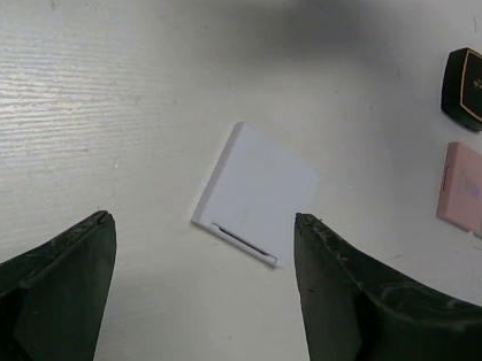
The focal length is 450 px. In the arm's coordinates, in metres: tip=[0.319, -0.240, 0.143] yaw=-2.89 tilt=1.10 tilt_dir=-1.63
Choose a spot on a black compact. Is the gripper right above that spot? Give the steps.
Black compact: pixel (474, 82)
Spot straight below the gripper: (92, 225)
Offset right in the picture ≈ 0.344 m
Offset up in the picture ≈ 0.139 m
Picture right, in the arm's axes = (cos(yaw), sin(yaw)) = (cos(-2.89), sin(-2.89)) = (-0.969, -0.249)
Picture up, in the arm's axes = (-sin(yaw), cos(yaw)) = (0.249, -0.969)
Move = offset right × picture right + offset up × picture up = 0.344 × (-0.969, -0.249) + 0.139 × (0.249, -0.969) = (-0.299, -0.220) m
New position = tip + move = (0.319, -0.240) + (-0.299, -0.220) = (0.020, -0.460) m
Length of the move = √((-0.299)² + (-0.220)²) = 0.371 m
Lined up (within 0.02 m)? 0.371 ≥ 0.02, so no
